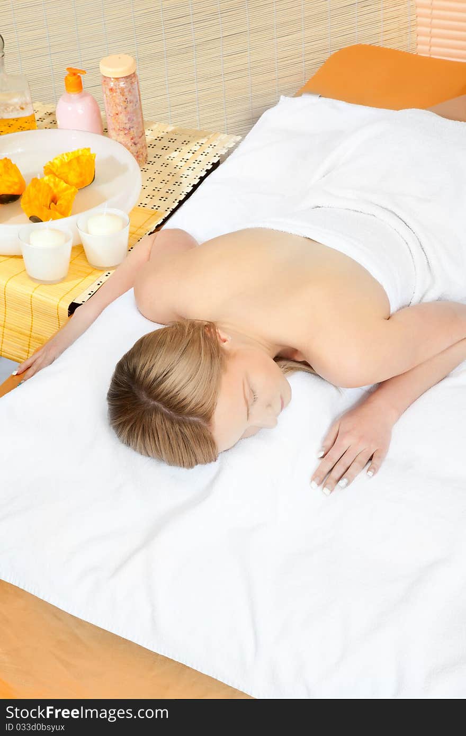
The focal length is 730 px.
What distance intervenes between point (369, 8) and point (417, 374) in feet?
5.53

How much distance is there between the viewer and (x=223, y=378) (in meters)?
1.12

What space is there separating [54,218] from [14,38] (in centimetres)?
114

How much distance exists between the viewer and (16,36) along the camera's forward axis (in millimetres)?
2395

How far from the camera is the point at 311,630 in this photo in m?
0.97

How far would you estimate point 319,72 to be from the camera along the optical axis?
223cm

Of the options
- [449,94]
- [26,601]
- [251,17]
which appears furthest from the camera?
[251,17]

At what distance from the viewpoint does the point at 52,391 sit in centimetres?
127

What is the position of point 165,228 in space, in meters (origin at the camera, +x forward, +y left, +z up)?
(1.66, 0.15, 0.32)

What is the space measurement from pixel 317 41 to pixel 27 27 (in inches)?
38.1

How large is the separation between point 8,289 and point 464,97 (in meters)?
1.24

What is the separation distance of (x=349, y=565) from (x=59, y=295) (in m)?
0.88

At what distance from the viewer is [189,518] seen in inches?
43.0

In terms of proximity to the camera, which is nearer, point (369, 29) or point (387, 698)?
point (387, 698)

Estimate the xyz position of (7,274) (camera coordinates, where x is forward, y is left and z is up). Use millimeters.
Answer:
(1615, 501, 209)

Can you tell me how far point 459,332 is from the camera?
53.1 inches

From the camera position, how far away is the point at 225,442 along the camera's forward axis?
113 centimetres

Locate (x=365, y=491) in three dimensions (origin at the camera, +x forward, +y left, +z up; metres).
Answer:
(1.14, -0.21, -0.19)

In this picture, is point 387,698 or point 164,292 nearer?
point 387,698

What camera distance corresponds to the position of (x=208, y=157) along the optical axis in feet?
6.59

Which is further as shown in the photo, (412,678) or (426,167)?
(426,167)

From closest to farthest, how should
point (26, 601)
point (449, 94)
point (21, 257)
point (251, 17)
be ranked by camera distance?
point (26, 601) < point (21, 257) < point (449, 94) < point (251, 17)

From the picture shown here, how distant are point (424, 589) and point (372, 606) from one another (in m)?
0.08
